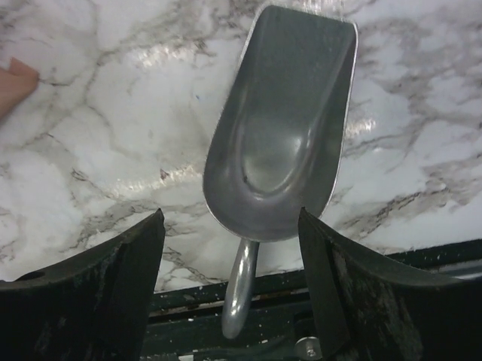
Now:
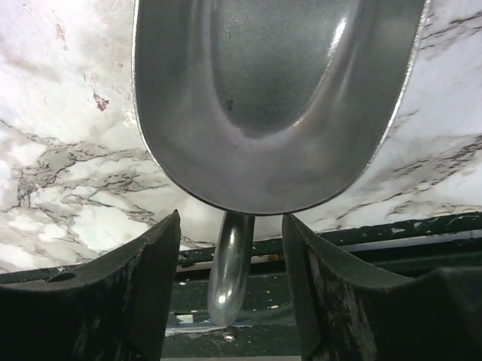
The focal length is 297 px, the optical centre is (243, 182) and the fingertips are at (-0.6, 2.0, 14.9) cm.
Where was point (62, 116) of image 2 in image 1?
[134, 182]
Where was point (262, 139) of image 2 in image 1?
[264, 199]
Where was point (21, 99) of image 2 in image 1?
[110, 170]
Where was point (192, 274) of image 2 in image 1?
[199, 311]
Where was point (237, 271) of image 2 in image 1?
[246, 286]
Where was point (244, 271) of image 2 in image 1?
[249, 289]
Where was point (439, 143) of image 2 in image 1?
[367, 206]
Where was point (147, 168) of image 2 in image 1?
[183, 218]
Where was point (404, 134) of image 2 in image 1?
[347, 200]
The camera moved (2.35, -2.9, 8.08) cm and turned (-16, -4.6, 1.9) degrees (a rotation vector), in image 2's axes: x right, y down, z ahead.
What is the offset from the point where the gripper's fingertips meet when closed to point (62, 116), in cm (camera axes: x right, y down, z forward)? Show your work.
Same point in image 1: (134, 182)
Lens distortion: small
With the camera's turn undone = (134, 182) rotated by (16, 4.6, -1.9) degrees = (156, 101)
Parallax in x = 156 - 62 = 94 px
Pixels from centre = 156 - 243 = -87 px
Depth = (focal length * move right - pixels from centre * move ahead) / parallax = (297 * 2.35 - (-87) * 8.08) / 94 = (697.95 - (-702.96)) / 94 = 1400.91 / 94 = 14.9 cm
Right of the camera = (x - centre x) * depth / focal length = (62 - 243) * 14.9 / 297 = -9.1 cm
Down from the camera = (y - centre y) * depth / focal length = (116 - 182) * 14.9 / 297 = -3.3 cm
Offset = (right, down, depth) - fingertips = (-9.1, -3.3, 14.9) - (-0.6, 2.0, 14.9) = (-8.5, -5.3, 0.0) cm
Would the fingertips close on that exact spot? no
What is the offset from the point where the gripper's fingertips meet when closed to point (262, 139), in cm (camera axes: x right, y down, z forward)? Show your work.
Same point in image 1: (264, 199)
Lens distortion: small
With the camera's turn undone = (264, 199) rotated by (16, 4.6, -1.9) degrees = (288, 114)
Parallax in x = 288 - 262 = 26 px
Pixels from centre = 288 - 243 = 45 px
Depth = (focal length * move right - pixels from centre * move ahead) / parallax = (297 * 2.35 - 45 * 8.08) / 26 = (697.95 - 363.6) / 26 = 334.35 / 26 = 12.9 cm
Right of the camera = (x - centre x) * depth / focal length = (262 - 243) * 12.9 / 297 = 0.8 cm
Down from the camera = (y - centre y) * depth / focal length = (139 - 182) * 12.9 / 297 = -1.9 cm
Offset = (right, down, depth) - fingertips = (0.8, -1.9, 12.9) - (-0.6, 2.0, 14.9) = (1.4, -3.9, -2.0) cm
Would the fingertips close on that exact spot? no
